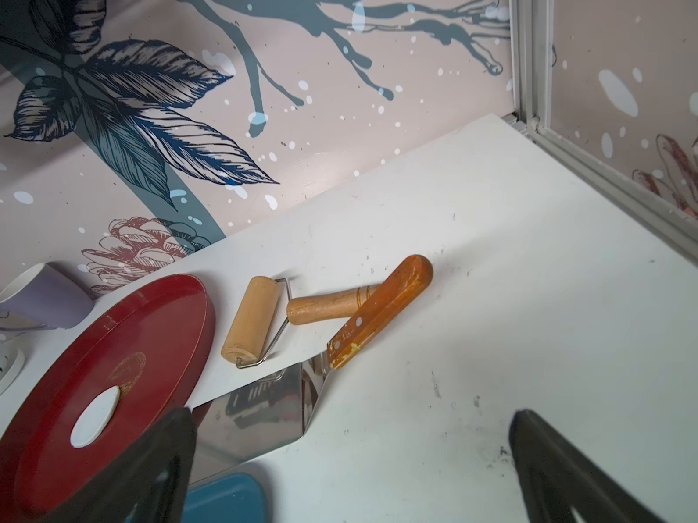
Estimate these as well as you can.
With 0.11 meters more along my pointing direction, would I still be short of the blue tray near (230, 499)? Return a boolean. Answer: False
Is the handle near (408, 280) less than 0.06 meters from where the fingers end? Return a boolean. Answer: False
Is the blue tray near (230, 499) located at the right of the gripper, in this picture? Return a boolean. Answer: False
vertical offset, wrist-cam image, gripper line to the blue tray near (230, 499)
(in metres) Answer: Estimate: 0.191 meters down.
